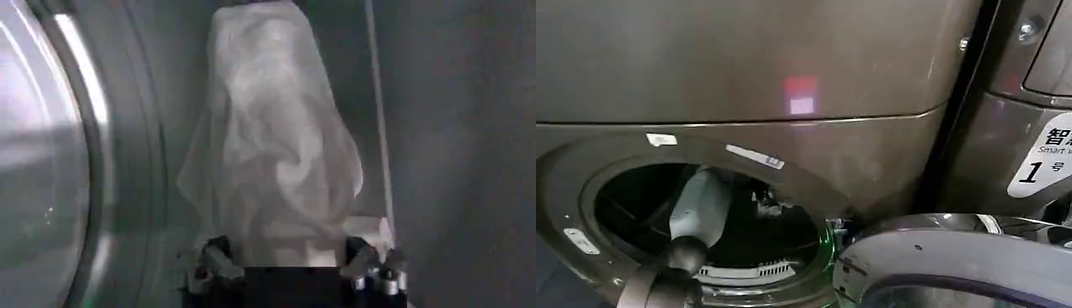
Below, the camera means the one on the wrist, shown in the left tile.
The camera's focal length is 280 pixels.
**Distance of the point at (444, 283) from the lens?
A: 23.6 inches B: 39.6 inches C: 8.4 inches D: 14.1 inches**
C

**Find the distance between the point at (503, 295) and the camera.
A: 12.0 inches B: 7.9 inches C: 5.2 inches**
B

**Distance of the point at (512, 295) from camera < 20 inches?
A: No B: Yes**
B

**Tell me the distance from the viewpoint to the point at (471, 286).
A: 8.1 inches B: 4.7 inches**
A

